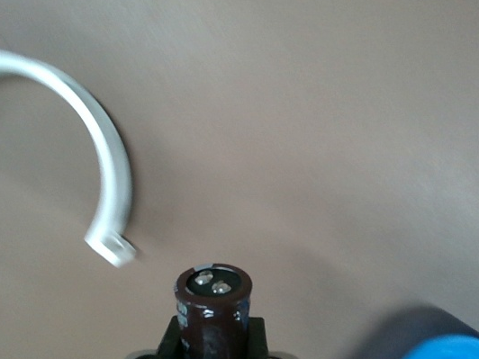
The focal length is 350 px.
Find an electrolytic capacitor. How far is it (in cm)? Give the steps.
Location: (212, 345)
Endpoints: (183, 344), (247, 344)
Apparent span = 247 - 183 = 64 px
True span ≈ 2.5 cm
Distance from the camera = focal length * true span / apparent span = 350 * 2.5 / 64 = 13.7 cm
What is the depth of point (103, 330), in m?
0.302
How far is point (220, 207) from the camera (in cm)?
25.9
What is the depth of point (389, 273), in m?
0.259
